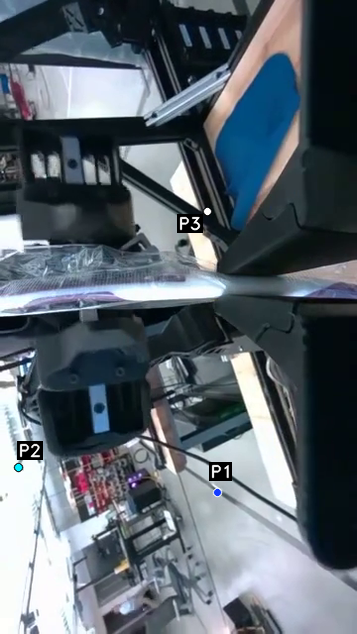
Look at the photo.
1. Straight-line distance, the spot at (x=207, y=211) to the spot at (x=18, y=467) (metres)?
5.65
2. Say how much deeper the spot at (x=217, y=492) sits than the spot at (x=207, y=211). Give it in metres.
2.94
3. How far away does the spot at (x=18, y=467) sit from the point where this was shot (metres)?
4.94
